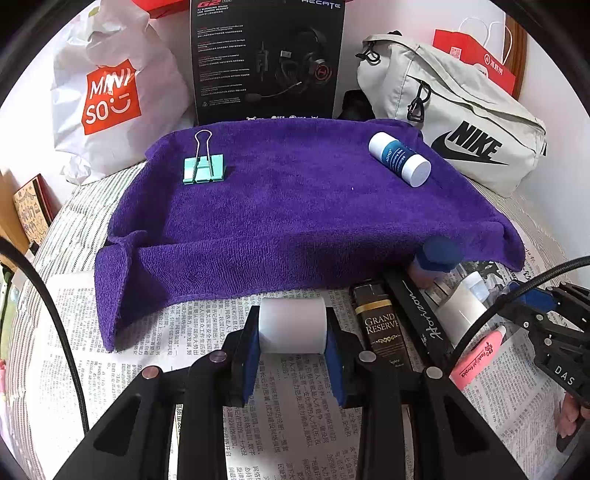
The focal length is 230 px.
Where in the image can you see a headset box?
(267,59)

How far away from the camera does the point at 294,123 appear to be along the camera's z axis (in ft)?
0.81

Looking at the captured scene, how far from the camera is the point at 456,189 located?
0.20 m

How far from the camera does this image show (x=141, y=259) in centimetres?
10.3

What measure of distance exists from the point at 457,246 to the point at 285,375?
135mm

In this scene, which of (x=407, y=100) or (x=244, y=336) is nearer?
(x=244, y=336)

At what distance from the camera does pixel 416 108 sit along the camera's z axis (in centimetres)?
22.6

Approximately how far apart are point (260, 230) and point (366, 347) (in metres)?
0.11

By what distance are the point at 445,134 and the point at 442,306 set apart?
27.4cm

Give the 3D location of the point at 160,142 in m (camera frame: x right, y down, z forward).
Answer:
(-0.153, -0.133, 0.207)

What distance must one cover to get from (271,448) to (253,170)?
230 millimetres

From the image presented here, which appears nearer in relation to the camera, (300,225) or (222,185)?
(300,225)

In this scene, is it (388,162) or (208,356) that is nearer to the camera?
(208,356)

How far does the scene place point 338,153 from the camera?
250mm

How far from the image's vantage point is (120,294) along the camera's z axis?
9.3 cm

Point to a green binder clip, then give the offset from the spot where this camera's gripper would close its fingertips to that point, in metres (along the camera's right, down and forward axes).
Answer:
(204, 168), offset (-0.085, -0.122, 0.068)

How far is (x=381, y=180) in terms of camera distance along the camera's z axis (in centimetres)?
21.8

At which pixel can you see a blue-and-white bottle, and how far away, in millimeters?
[400,159], 208 millimeters

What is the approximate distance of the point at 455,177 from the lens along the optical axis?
0.20 meters

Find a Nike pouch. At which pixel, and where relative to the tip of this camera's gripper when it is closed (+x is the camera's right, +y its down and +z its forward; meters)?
(461, 122), offset (0.241, -0.226, 0.079)

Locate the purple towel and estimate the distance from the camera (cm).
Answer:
[295, 222], 17.1 cm

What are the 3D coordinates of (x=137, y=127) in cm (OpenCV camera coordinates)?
(-19.1, -16.1, 19.8)

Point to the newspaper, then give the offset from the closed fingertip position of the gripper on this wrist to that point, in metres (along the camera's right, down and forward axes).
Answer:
[287, 425], offset (-0.002, 0.047, -0.041)
